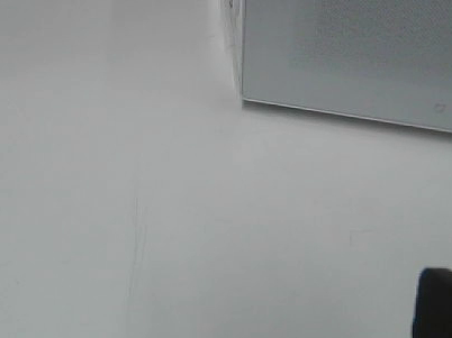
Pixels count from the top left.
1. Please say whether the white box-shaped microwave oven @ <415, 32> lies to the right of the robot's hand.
Yes
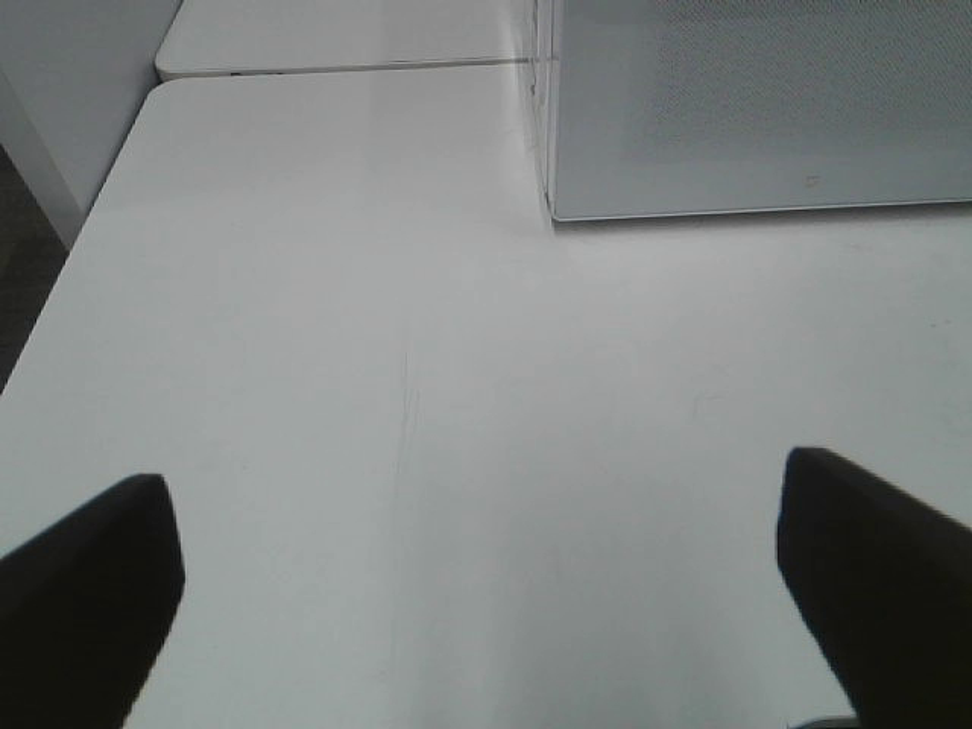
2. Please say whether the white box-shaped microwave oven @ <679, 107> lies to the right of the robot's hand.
Yes
